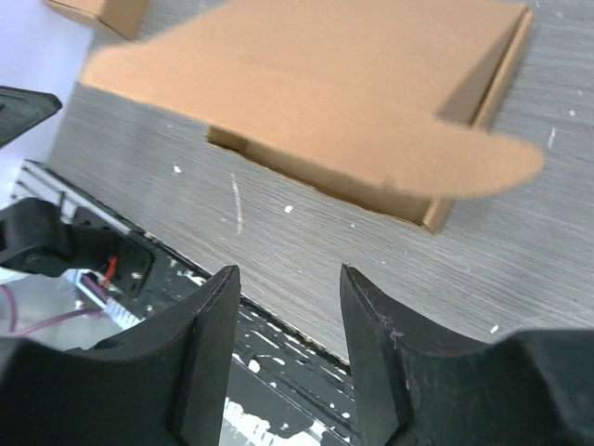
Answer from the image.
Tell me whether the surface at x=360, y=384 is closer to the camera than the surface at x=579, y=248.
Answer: Yes
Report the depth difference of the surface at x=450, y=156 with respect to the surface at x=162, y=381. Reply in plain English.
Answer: Just about 0.097 m.
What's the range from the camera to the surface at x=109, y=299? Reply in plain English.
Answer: Its depth is about 0.537 m.
